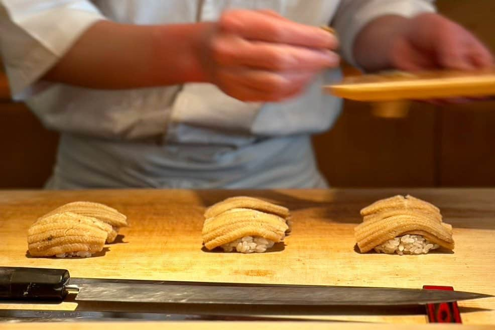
1. How wide is the red and black object where the fingers would close on it, in inches?
0.7 inches.
2. Figure out the length of the yanagiba blade near (256, 293).
[a] 2.3 inches
[b] 1.2 inches
[c] 9.6 inches
[d] 4.8 inches
[c]
